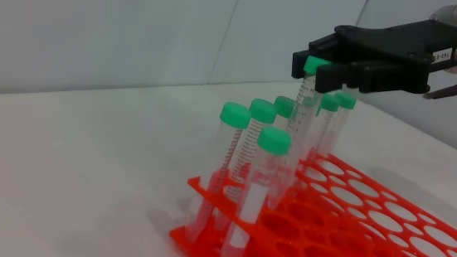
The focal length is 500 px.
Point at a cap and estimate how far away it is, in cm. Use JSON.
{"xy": [273, 139], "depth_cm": 33.1}
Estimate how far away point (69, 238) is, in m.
0.359
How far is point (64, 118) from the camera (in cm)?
52.3
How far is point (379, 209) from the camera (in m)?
0.435
